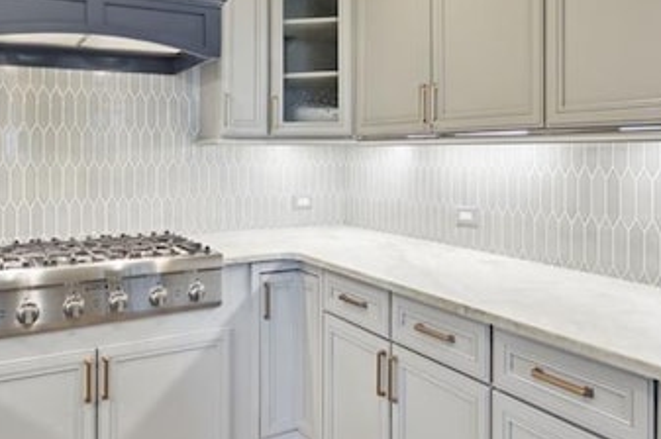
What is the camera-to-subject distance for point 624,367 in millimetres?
1322

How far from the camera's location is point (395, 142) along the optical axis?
254 centimetres

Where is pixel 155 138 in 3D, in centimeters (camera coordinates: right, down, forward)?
(-85, -40, 288)

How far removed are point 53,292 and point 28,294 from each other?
8cm

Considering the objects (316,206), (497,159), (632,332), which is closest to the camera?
(632,332)

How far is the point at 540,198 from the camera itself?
227 cm

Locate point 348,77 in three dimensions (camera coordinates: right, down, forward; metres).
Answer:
(0.08, -0.66, 2.70)

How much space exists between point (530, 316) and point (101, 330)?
4.88ft

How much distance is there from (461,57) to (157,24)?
3.83 feet

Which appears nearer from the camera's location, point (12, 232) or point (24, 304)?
point (24, 304)

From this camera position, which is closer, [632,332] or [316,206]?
[632,332]

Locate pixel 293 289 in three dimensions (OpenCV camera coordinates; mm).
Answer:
(-160, 281, 2584)

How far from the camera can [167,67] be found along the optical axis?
282 cm

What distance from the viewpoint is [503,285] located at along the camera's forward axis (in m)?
1.95

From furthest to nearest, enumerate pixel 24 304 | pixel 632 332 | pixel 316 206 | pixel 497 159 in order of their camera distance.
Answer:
pixel 316 206 → pixel 497 159 → pixel 24 304 → pixel 632 332

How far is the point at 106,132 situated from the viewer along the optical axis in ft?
9.06

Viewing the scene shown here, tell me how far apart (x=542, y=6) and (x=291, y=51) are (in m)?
1.32

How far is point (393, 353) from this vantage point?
6.78 ft

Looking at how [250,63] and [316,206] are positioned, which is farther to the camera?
[316,206]

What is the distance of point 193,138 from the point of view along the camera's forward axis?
9.73 ft

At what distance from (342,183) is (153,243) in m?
1.18

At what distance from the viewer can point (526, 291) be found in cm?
188

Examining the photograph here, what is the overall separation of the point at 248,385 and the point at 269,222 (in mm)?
936
